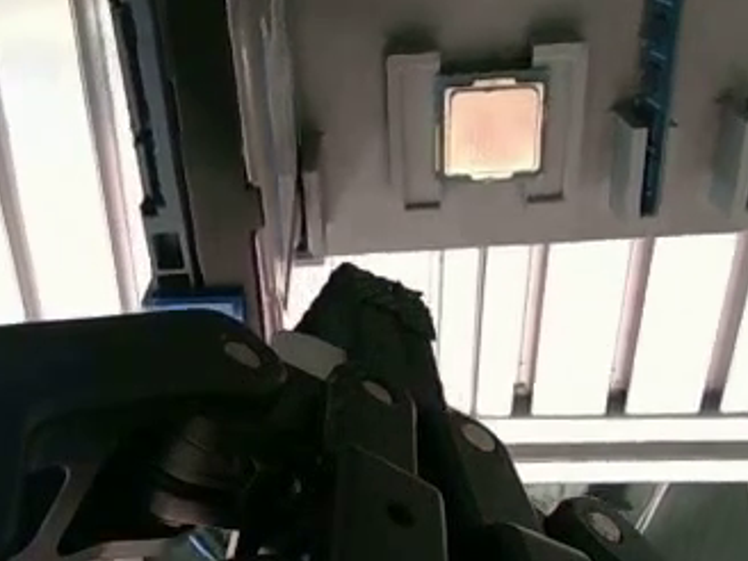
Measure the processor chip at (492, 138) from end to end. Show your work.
Real size ≈ 3.3 cm
Opposite edges: (492, 78), (492, 179)
Apparent size = 179 - 78 = 101 px
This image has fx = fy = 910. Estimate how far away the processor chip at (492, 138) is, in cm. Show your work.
Depth = focal length · real size / apparent size = 910 · 3.3 / 101 = 29.7 cm
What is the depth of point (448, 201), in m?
0.32
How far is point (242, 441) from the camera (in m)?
0.11
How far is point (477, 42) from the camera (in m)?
0.30
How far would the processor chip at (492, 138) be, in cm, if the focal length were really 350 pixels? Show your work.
Depth = focal length · real size / apparent size = 350 · 3.3 / 101 = 11.4 cm
